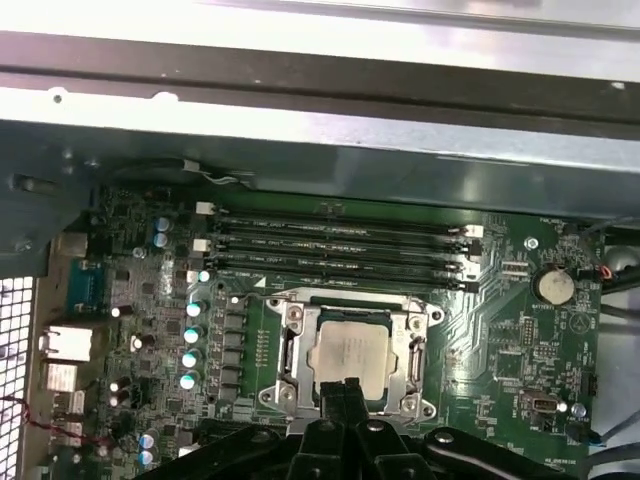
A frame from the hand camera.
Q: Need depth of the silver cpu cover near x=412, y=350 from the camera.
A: About 224 mm.
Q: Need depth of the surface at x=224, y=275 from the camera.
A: About 231 mm.
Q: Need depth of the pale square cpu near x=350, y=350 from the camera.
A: About 222 mm.
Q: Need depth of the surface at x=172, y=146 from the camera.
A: About 156 mm.
